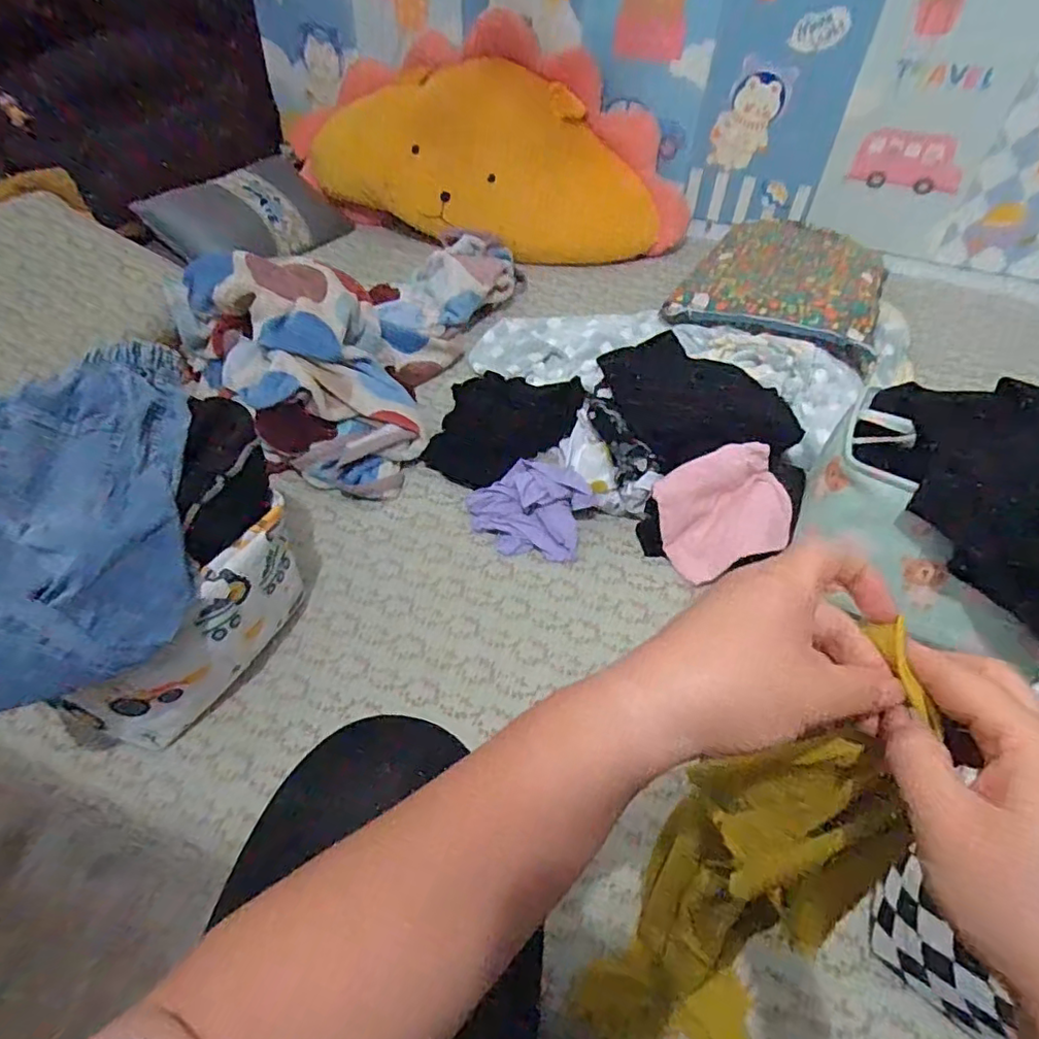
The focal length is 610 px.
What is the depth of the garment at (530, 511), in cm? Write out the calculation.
Edges: (466, 504), (594, 504)
Physical span ≈ 20.8 cm
Span in pixels = 594 − 466 = 128 px
Depth = focal length × physical span ÷ span in pixels = 610 × 20.8 ÷ 128 = 99.1 cm
